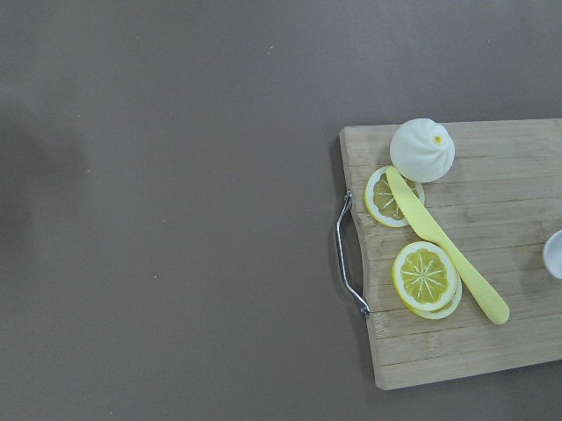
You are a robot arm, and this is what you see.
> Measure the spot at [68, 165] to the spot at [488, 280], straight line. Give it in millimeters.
around 393 mm
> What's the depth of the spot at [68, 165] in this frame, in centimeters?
around 35.4 cm
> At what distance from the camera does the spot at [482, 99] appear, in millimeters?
around 441 mm
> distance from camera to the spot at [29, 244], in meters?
around 0.335 m
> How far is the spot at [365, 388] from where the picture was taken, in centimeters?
around 35.6 cm
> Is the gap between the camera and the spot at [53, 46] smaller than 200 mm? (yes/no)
no
